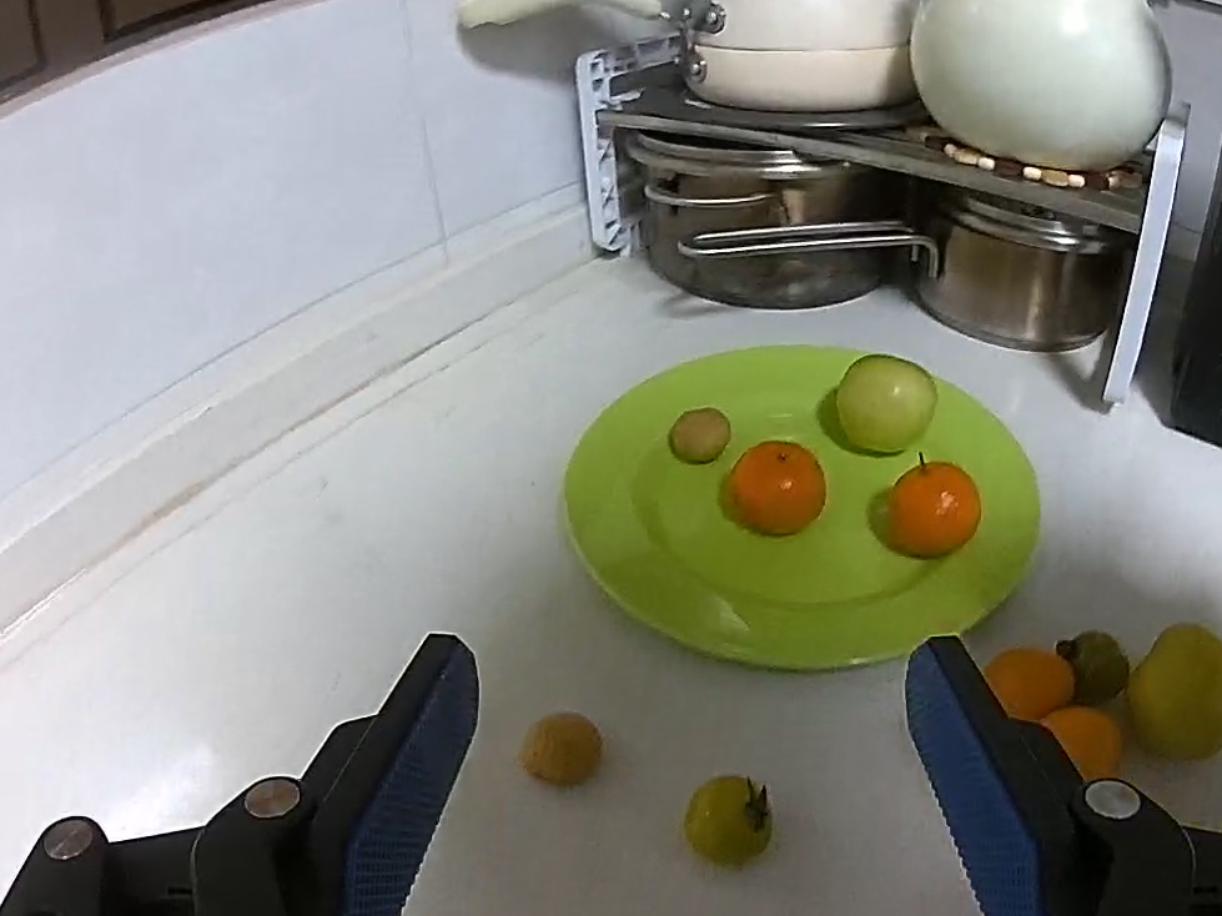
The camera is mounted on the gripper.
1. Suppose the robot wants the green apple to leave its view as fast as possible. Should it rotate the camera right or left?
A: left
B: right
A
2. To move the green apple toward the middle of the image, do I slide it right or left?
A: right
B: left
B
